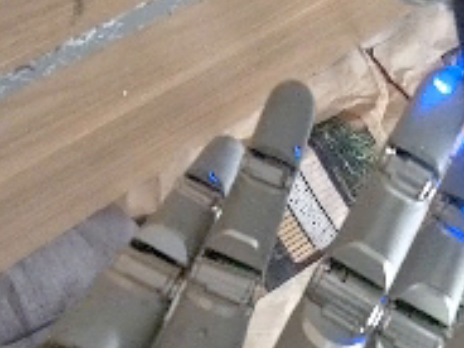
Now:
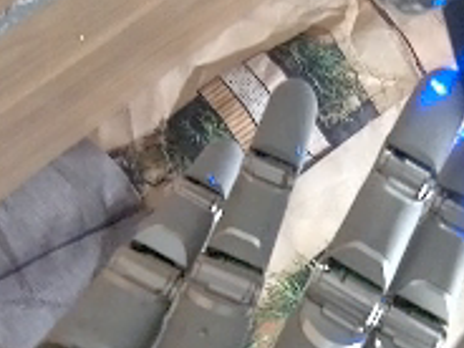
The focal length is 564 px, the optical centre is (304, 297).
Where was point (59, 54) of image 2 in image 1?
[100, 107]
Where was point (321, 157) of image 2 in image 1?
hidden
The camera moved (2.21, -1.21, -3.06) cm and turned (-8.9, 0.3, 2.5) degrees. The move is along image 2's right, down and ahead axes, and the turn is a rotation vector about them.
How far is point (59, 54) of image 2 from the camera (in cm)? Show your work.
Same point in image 1: (100, 107)
Lens distortion: small, but non-square pixels can throw off triangulation
Depth ≈ 35.1 cm
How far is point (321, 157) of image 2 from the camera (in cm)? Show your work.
Same point in image 1: hidden, so can't triangulate
Depth ≈ 59.8 cm
